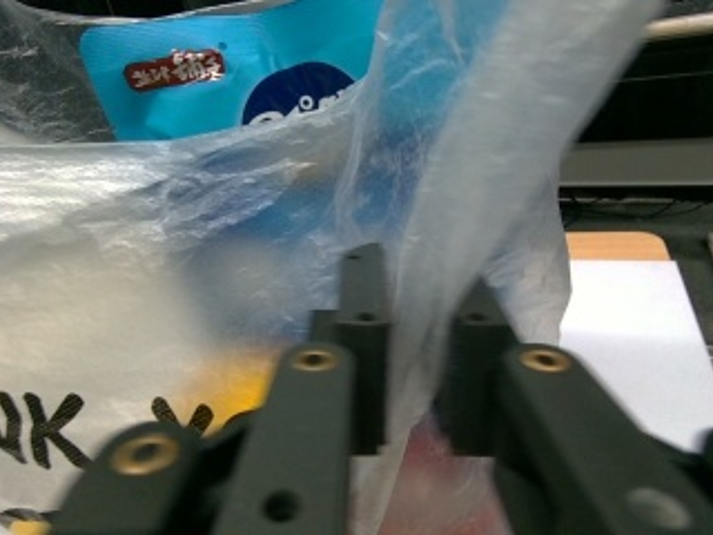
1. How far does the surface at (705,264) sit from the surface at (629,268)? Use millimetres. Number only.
1384
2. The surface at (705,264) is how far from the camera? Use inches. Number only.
59.5
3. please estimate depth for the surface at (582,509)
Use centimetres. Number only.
4.9
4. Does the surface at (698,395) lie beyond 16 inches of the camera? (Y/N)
N
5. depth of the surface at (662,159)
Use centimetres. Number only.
149.2
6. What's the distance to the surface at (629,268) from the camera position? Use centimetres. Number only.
42.5
